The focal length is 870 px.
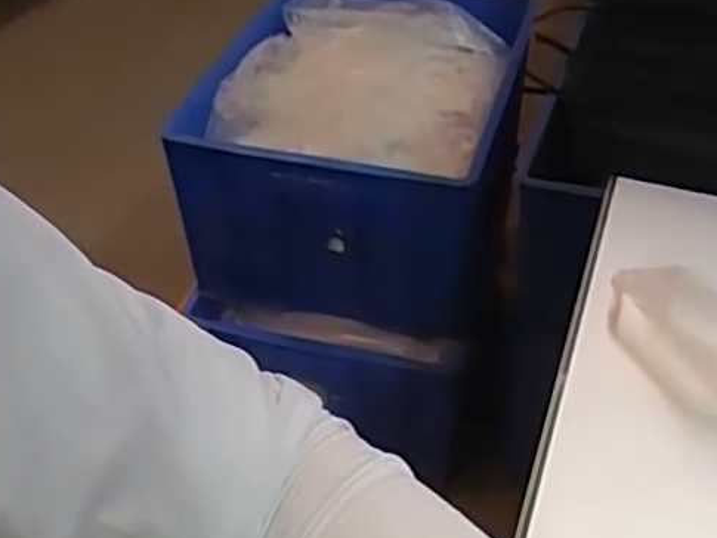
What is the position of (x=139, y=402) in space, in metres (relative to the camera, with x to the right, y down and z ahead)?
(-0.067, 0.041, 0.268)

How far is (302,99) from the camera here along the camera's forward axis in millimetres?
1189

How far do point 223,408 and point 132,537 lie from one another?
4.9cm

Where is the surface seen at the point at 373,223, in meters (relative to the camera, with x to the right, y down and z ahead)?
(0.018, -0.054, 1.039)

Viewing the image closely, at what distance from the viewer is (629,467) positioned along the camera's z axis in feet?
1.237

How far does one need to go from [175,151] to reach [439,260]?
36.4cm

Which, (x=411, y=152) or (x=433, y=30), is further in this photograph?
(x=433, y=30)

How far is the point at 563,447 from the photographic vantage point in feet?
1.317

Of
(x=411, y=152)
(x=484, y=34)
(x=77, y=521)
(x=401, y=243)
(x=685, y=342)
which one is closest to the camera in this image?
(x=77, y=521)

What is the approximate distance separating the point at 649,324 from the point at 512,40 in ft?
3.059

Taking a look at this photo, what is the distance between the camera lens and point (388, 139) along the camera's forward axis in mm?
1149

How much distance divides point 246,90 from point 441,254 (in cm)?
37.0

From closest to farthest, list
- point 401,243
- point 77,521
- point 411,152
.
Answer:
point 77,521, point 401,243, point 411,152

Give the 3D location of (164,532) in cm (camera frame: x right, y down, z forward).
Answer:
(-6.2, 8.5, 28.2)

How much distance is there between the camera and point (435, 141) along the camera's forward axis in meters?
1.132

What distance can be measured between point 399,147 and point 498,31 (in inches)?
11.04

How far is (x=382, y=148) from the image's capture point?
3.784ft

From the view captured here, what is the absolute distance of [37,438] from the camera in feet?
0.827

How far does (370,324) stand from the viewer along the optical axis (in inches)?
46.69

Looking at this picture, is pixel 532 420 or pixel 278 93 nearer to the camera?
pixel 532 420

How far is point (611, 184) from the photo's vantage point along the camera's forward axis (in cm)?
51.4

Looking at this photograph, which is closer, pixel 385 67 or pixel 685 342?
pixel 685 342

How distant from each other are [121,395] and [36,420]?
2.5cm
